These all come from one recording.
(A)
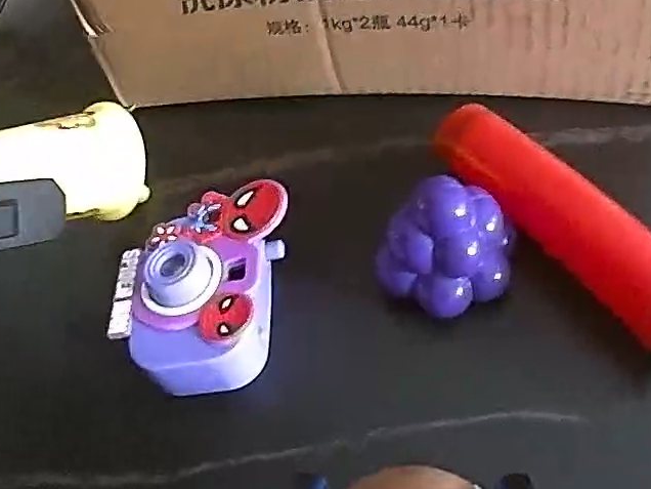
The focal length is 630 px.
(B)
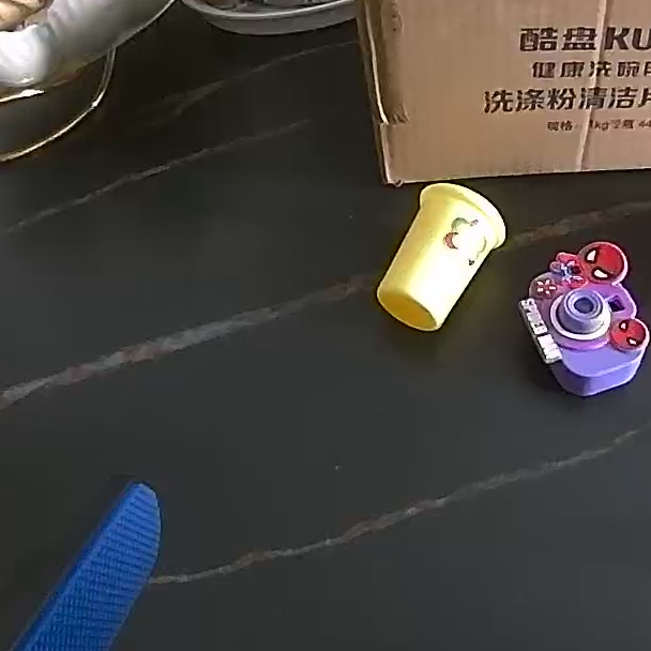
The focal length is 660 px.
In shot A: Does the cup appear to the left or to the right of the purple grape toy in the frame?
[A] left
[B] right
A
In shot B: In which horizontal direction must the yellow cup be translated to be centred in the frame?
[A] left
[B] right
A
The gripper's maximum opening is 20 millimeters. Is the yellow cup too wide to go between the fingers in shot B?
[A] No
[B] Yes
B
